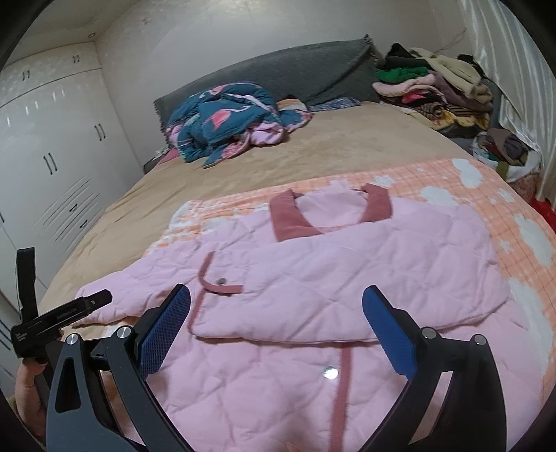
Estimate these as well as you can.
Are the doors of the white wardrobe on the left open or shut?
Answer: Shut
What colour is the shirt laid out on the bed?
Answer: The shirt is pale pink.
Say the depth of the spot at (124, 154). Answer in metres. Leave out the unit.
Answer: 2.1
Tell me whether the grey headboard near (295, 73) is closer to the camera than the spot at (291, 191). Write 1 for yes and 0 for no.
Answer: 0
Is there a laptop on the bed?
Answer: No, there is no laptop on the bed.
